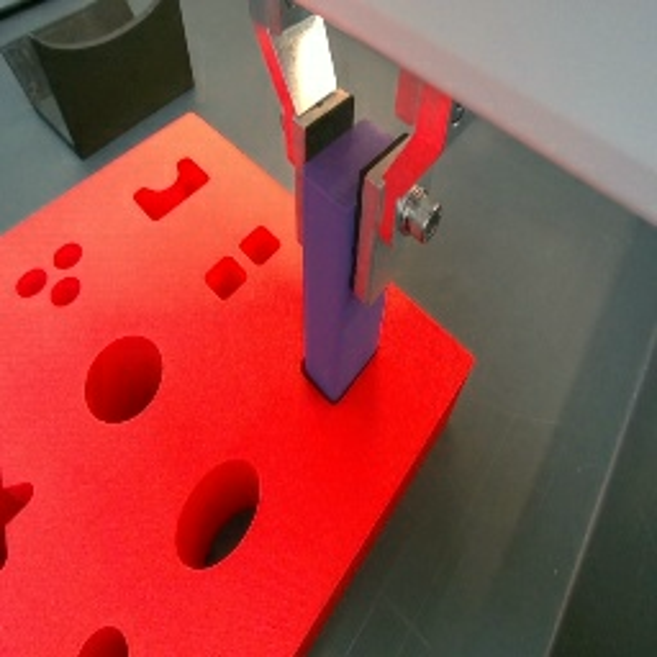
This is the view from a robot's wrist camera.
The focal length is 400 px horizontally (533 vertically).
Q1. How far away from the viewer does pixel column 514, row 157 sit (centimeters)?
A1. 35.5 cm

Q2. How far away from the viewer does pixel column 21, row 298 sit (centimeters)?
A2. 20.6 cm

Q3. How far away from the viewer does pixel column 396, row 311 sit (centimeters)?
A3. 21.1 cm

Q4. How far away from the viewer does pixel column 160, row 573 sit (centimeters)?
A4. 15.2 cm

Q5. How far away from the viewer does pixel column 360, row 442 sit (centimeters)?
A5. 17.8 cm

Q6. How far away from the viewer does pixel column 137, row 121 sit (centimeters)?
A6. 35.6 cm

